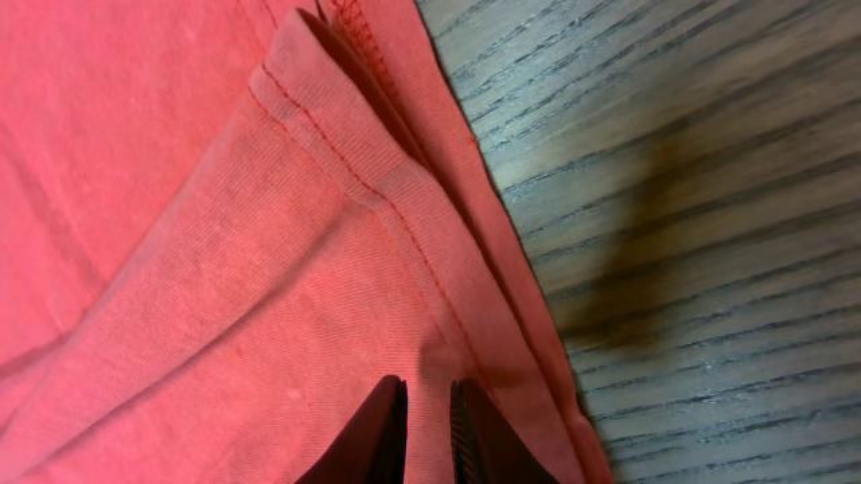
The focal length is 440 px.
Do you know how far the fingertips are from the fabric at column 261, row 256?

About 0.056 m.

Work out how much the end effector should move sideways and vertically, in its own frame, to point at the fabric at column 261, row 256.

0.043 m left / 0.020 m up.

